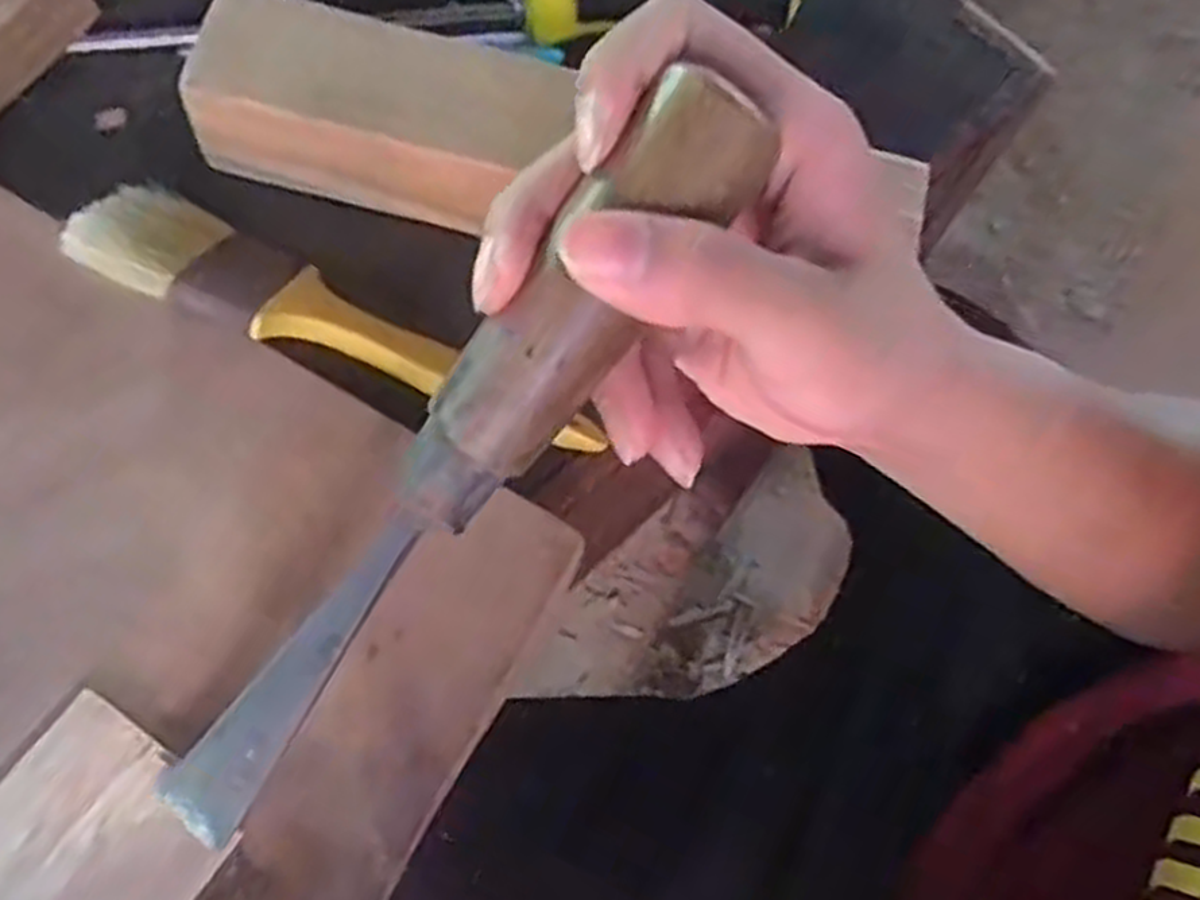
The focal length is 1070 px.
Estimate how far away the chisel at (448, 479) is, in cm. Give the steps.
Opposite edges: (740, 93), (186, 830)
Physical size parallel to the image plane ≈ 22.0 cm
Size in pixels = √((740 − 186)² + (830 − 93)²) = 922 px
Depth = focal length × physical size / size in pixels = 1070 × 22.0 / 922 = 25.5 cm
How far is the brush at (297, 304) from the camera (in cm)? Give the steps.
Opposite edges: (85, 205), (581, 451)
Physical size parallel to the image plane ≈ 18.3 cm
Size in pixels = √((581 − 85)² + (451 − 205)²) = 554 px
Depth = focal length × physical size / size in pixels = 1070 × 18.3 / 554 = 35.3 cm
